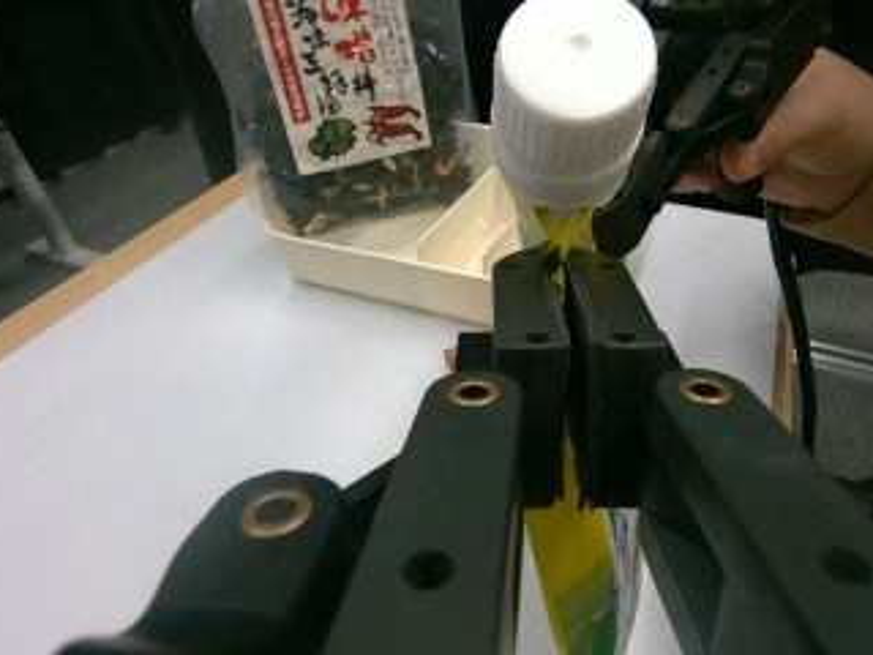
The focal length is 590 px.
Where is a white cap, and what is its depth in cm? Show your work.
Position in the image: (576, 45)
Edges: (495, 103), (647, 103)
Size in pixels = 647 - 495 = 152 px
Physical size ≈ 2.4 cm
Distance = focal length · physical size / size in pixels = 590 · 2.4 / 152 = 9.3 cm
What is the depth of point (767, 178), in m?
0.30
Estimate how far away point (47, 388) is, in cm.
39.0
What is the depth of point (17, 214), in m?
1.91
